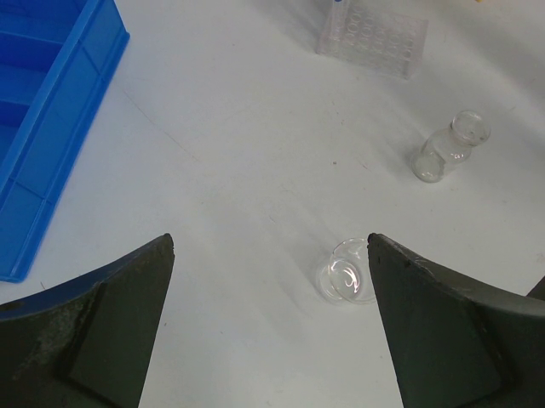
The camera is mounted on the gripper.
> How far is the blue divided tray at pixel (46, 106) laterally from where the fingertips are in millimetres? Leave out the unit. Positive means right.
-214
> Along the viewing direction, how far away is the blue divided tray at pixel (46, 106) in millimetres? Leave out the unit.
312
